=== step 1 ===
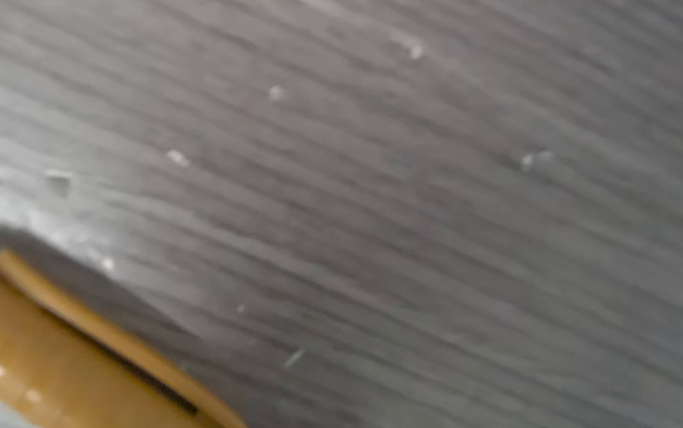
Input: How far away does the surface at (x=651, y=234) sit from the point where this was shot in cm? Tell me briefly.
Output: Roughly 9.9 centimetres.
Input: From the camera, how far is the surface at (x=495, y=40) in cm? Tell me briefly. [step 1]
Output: Somewhere near 8.5 centimetres.
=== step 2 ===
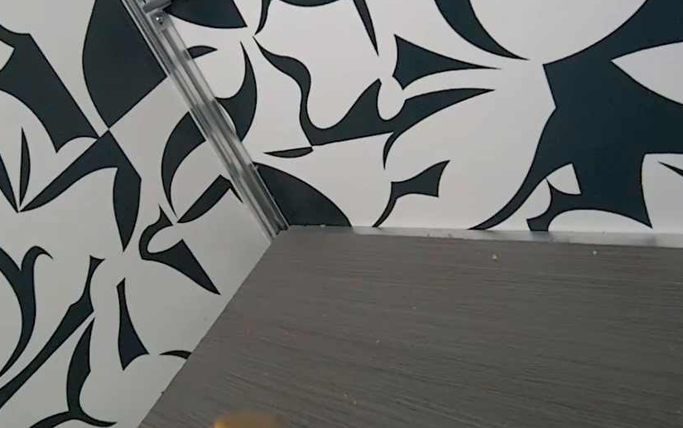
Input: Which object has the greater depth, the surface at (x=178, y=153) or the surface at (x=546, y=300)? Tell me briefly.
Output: The surface at (x=178, y=153) sits farther back.
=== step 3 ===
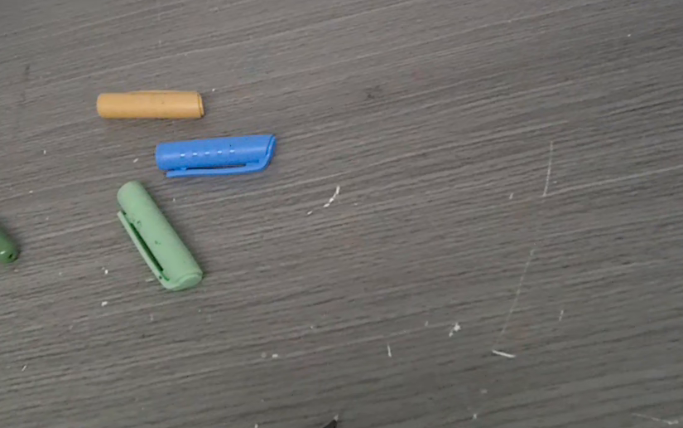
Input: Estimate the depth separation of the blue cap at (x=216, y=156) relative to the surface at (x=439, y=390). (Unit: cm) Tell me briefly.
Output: Roughly 4.3 centimetres.
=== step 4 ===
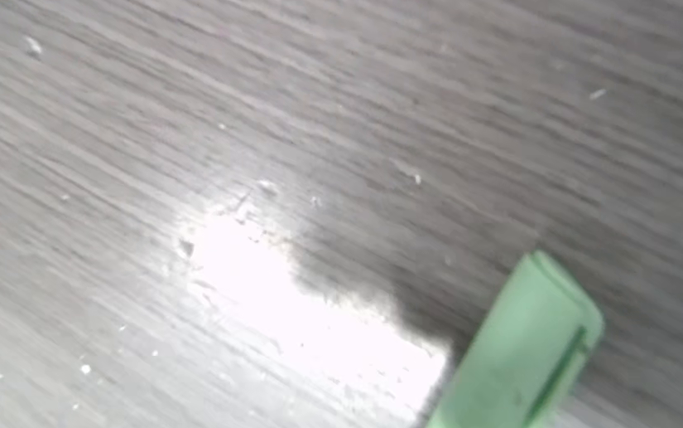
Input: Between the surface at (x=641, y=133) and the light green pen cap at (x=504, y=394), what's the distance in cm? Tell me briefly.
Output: About 5.0 centimetres, straight-line.
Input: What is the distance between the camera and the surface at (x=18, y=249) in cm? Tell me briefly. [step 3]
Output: I'd estimate 24.5 centimetres.
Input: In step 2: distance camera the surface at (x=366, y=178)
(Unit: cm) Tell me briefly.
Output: It's 78.6 centimetres away.
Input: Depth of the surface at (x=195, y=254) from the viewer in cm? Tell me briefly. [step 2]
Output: I'd say 84.7 centimetres.
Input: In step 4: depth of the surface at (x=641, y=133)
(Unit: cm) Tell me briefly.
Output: I'd say 9.9 centimetres.
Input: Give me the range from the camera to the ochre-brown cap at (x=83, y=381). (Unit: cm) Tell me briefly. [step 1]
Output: The camera is 8.1 centimetres from the ochre-brown cap at (x=83, y=381).
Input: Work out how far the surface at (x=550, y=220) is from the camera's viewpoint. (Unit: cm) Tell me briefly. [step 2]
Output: The camera is 67.9 centimetres from the surface at (x=550, y=220).
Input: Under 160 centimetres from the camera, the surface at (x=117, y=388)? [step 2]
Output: yes
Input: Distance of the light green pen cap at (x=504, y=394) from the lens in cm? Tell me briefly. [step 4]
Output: Maybe 11.4 centimetres.
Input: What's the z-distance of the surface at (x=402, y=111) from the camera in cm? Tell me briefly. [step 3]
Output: 28.1 centimetres from the camera.
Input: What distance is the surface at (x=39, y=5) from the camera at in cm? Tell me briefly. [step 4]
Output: 11.8 centimetres.
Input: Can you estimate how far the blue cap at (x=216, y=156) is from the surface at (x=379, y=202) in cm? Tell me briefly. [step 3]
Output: ~7.9 centimetres
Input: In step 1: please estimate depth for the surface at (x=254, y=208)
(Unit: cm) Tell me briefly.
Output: The surface at (x=254, y=208) sits about 8.5 centimetres away.
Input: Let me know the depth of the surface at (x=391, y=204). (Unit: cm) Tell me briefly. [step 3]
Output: The camera is 25.5 centimetres from the surface at (x=391, y=204).
